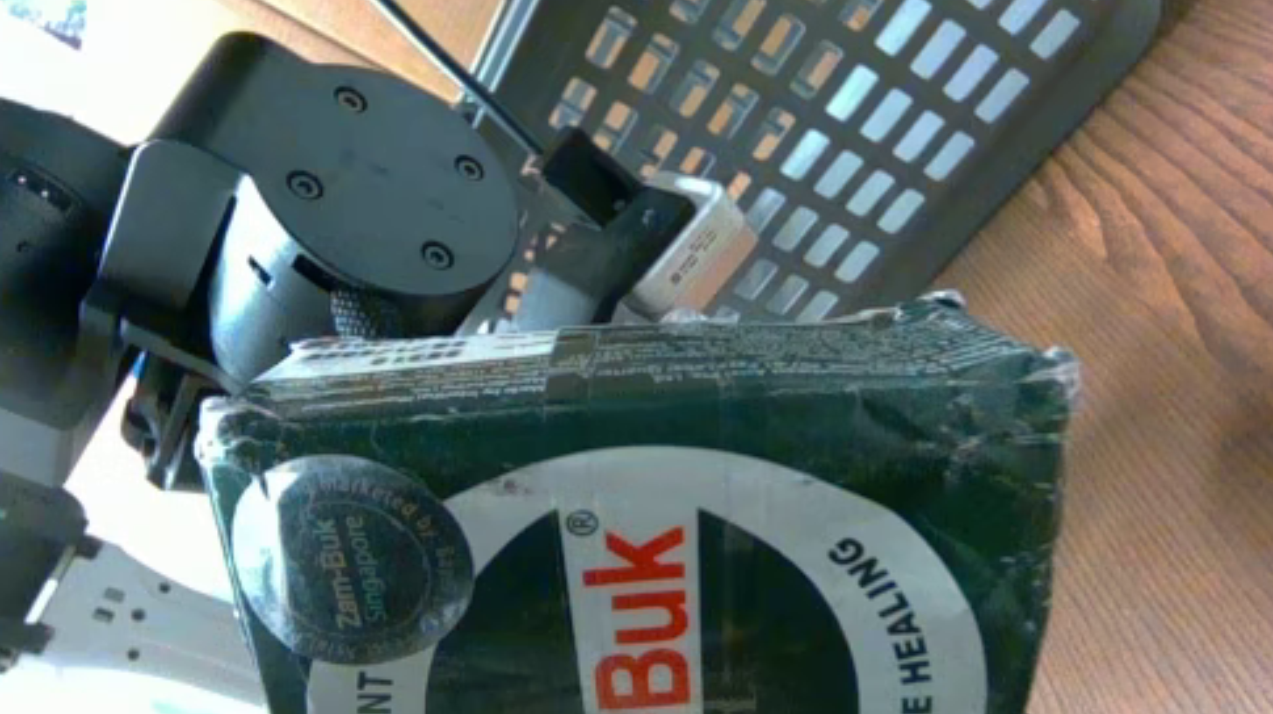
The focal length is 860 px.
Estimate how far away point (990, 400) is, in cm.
5.7
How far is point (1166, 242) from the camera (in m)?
0.359
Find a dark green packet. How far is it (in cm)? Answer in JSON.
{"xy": [641, 557], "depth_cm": 6.1}
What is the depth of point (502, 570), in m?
0.061
